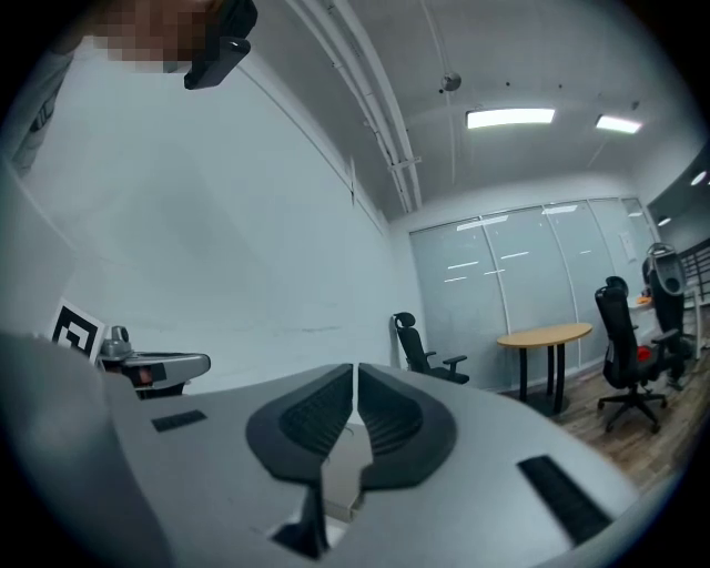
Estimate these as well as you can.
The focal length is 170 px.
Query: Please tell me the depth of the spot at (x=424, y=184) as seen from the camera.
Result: about 2.3 m
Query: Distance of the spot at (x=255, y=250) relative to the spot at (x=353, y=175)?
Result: about 1.3 m
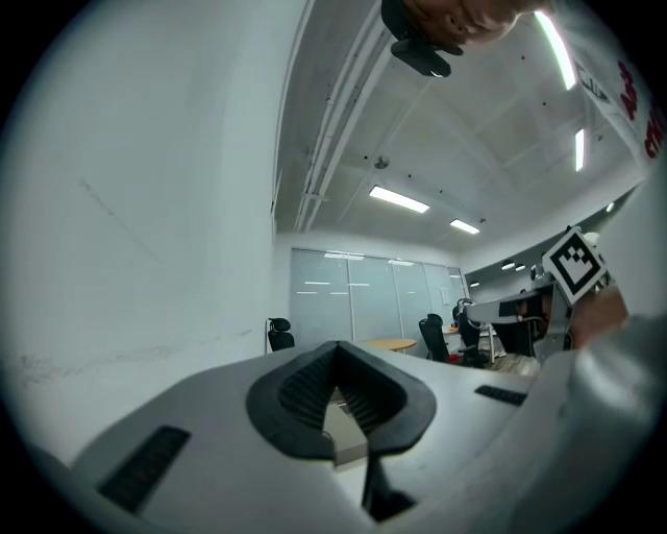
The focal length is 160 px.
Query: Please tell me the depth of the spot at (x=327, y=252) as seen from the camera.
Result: about 2.8 m
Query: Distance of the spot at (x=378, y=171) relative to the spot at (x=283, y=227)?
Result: about 2.0 m
